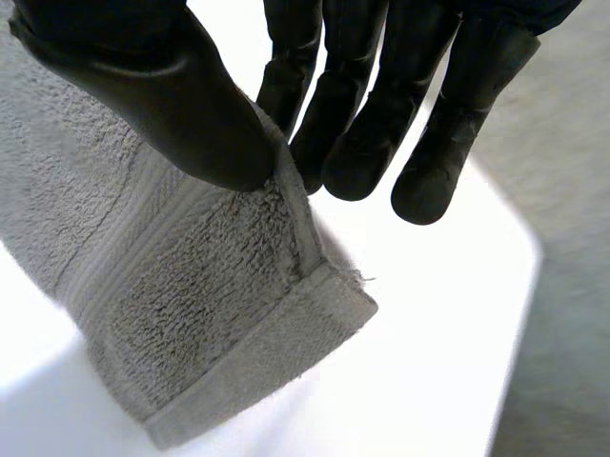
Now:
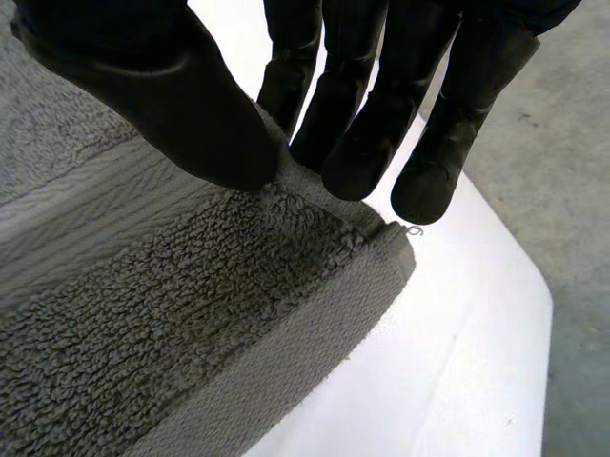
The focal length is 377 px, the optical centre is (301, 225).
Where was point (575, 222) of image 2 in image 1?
[558, 188]
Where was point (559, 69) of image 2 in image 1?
[540, 61]
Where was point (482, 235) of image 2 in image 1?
[477, 202]
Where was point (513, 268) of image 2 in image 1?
[504, 228]
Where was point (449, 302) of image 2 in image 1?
[443, 253]
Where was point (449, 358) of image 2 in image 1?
[440, 292]
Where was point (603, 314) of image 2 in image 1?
[584, 265]
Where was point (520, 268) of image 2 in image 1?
[511, 229]
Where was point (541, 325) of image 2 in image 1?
[526, 274]
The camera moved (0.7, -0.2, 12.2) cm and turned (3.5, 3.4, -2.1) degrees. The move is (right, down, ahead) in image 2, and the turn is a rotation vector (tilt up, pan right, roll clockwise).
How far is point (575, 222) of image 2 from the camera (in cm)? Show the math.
Same point in image 1: (558, 188)
Lens distortion: small
With the camera's turn undone = (558, 188) rotated by (-3.5, -3.4, 2.1) degrees = (526, 221)
Disparity in x = 526 - 575 = -49 px
Pixels from centre = 526 - 301 = 225 px
Depth = (focal length · move right - pixels from centre · move ahead) / disparity = (377 · 0.7 - 225 · 12.2) / (-49) = (263.9 - 2745) / (-49) = -2481.1 / (-49) = 50.6 cm
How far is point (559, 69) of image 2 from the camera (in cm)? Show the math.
Same point in image 1: (540, 61)
Lens distortion: small
With the camera's turn undone = (540, 61) rotated by (-3.5, -3.4, 2.1) degrees = (510, 101)
Disparity in x = 510 - 559 = -49 px
Pixels from centre = 510 - 301 = 209 px
Depth = (focal length · move right - pixels from centre · move ahead) / disparity = (377 · 0.7 - 209 · 12.2) / (-49) = (263.9 - 2549.8) / (-49) = -2285.9 / (-49) = 46.7 cm
